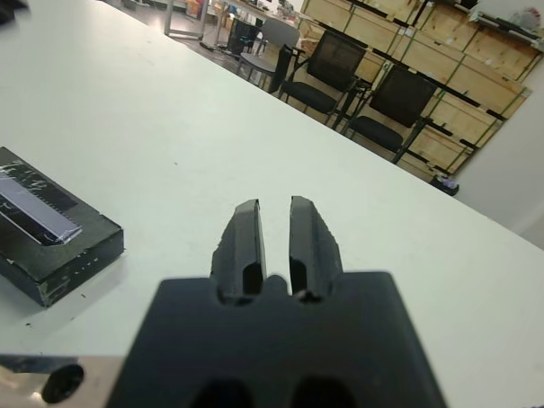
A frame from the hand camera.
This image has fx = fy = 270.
Query: What's the camera's distance to the point at (457, 137)?
a: 2.52 m
b: 1.21 m
Result: a
Query: Taking 0.2 m as the threshold, is the point at (13, 62) beyond it from the camera?
a: Yes
b: No
Result: a
Query: Can you tell how far the point at (408, 42) is from the camera?
a: 9.53 m
b: 18.51 m
c: 2.52 m
d: 4.90 m
Result: c
